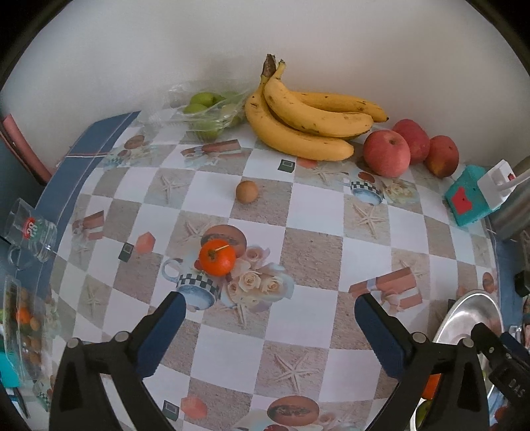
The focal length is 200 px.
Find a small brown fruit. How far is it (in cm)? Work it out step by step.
Location: (247, 189)
Opposite edges: (247, 180), (247, 203)
Size in pixels = 203 - 180 = 23 px
Real size ≈ 2.7 cm
Distance = focal length * real size / size in pixels = 200 * 2.7 / 23 = 23.5 cm
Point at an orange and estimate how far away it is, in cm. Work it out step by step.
Location: (218, 255)
Opposite edges: (204, 244), (230, 270)
Size in pixels = sqrt((230 - 204)^2 + (270 - 244)^2) = 37 px
Real size ≈ 3.6 cm
Distance = focal length * real size / size in pixels = 200 * 3.6 / 37 = 19.5 cm
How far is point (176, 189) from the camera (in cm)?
25.3
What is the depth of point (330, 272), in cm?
20.8
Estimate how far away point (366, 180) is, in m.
0.260
